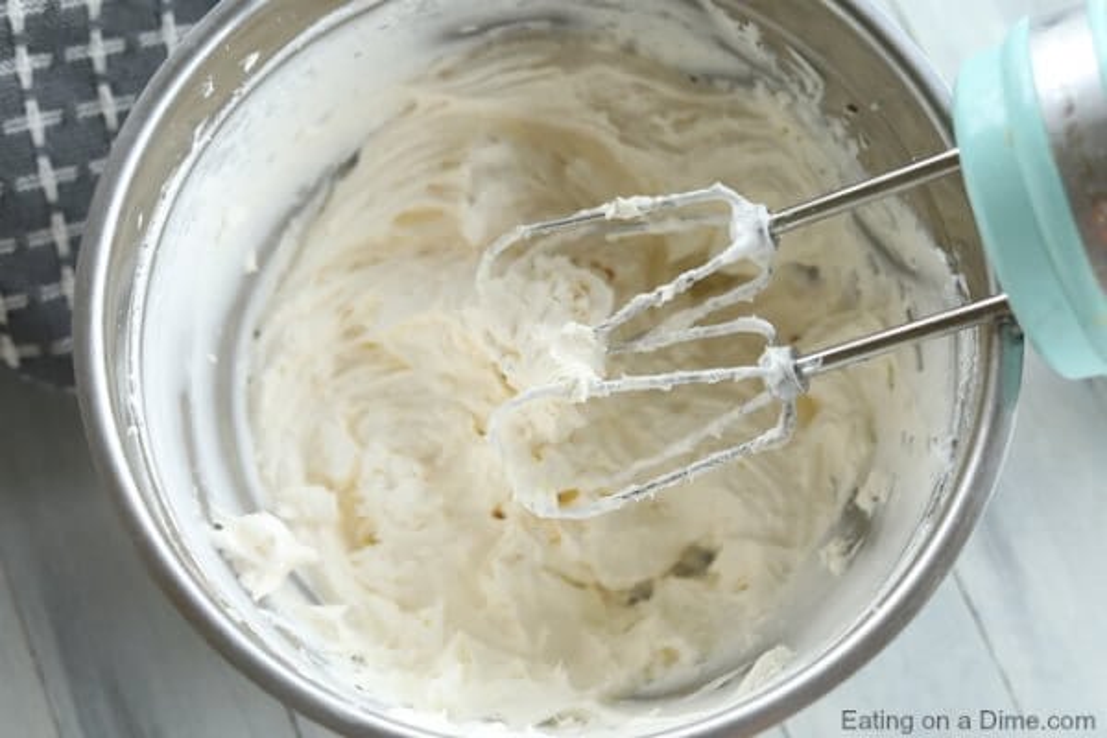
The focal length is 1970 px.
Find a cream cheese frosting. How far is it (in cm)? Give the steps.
Location: (465, 355)
Edge pixels: (388, 698), (698, 83)
Apparent span = √((698 - 388)² + (698 - 83)²) = 689 px
True span ≈ 20.5 cm
Depth = focal length × true span / apparent span = 1970 × 20.5 / 689 = 58.6 cm
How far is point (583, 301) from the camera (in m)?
0.595
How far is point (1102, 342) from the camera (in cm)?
44.6
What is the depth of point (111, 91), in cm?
57.0
